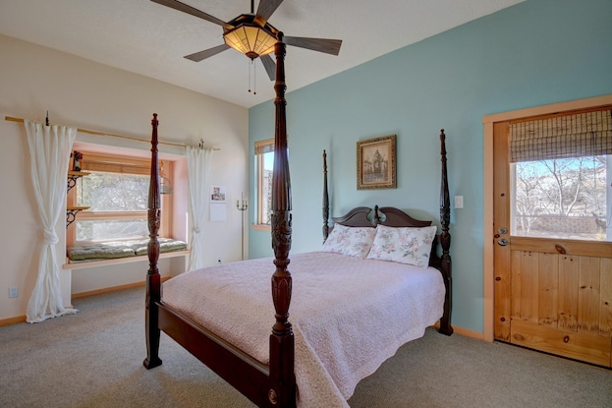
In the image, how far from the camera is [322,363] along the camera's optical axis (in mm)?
1400

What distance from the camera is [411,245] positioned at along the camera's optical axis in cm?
281

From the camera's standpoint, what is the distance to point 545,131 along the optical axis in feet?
7.96

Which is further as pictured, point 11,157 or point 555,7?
point 11,157

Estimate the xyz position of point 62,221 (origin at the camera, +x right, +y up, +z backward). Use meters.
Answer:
(-2.91, -0.21, -3.47)

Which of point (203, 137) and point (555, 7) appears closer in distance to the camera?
point (555, 7)

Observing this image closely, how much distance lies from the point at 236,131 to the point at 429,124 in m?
3.39

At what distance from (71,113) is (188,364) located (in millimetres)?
3262

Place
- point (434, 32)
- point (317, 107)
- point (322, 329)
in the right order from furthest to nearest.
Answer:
point (317, 107) > point (434, 32) > point (322, 329)

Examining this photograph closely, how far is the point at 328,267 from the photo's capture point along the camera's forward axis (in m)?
2.58

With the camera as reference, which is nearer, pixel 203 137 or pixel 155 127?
pixel 155 127

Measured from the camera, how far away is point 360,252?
313cm

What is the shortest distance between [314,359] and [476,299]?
7.09ft

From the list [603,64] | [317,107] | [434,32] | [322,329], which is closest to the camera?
[322,329]

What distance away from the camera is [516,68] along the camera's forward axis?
2.54m

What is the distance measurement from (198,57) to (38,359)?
9.38 feet

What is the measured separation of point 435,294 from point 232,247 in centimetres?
356

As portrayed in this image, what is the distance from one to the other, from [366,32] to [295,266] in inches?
97.4

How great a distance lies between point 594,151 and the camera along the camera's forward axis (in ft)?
7.28

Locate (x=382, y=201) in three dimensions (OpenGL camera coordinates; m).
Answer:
(0.92, 0.04, -3.44)

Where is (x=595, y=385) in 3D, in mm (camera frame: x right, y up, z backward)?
(1999, -1253, -1969)

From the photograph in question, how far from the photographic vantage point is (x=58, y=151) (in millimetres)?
3341

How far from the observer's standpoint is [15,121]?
315 cm
